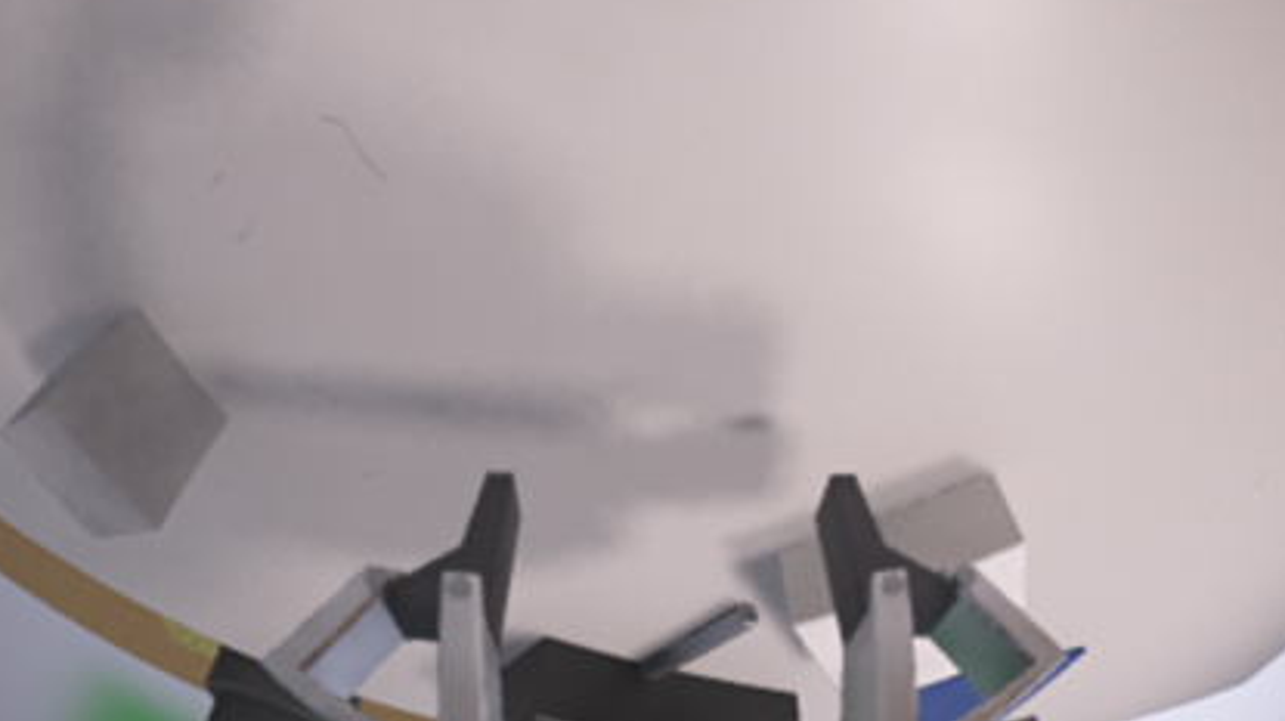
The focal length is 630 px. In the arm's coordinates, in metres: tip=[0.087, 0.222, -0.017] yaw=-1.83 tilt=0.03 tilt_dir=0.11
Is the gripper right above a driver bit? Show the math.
Driver bit: pixel (701, 642)
Going straight down, the gripper lands at: (669, 426)
Offset right in the picture ≈ 0.017 m
Offset up in the picture ≈ -0.097 m
Picture right, in the arm's axes = (cos(yaw), sin(yaw)) = (cos(-1.83), sin(-1.83)) = (-0.256, -0.967)
Picture up, in the arm's axes = (-sin(yaw), cos(yaw)) = (0.967, -0.256)
Move = offset right × picture right + offset up × picture up = 0.017 × (-0.256, -0.967) + (-0.097) × (0.967, -0.256) = (-0.098, 0.008) m
Target = tip + move = (0.087, 0.222) + (-0.098, 0.008) = (-0.011, 0.230) m
Length of the move = √((-0.098)² + 0.008²) = 0.098 m
Lined up (within 0.02 m)? 0.098 ≥ 0.02, so no
